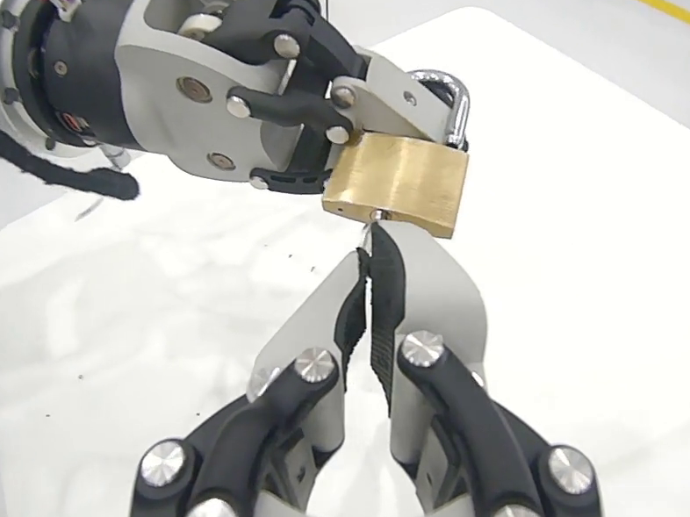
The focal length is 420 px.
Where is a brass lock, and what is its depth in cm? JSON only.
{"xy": [398, 183], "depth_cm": 14.2}
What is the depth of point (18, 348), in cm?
32.4
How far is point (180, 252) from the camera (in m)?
0.35
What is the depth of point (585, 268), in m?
0.29
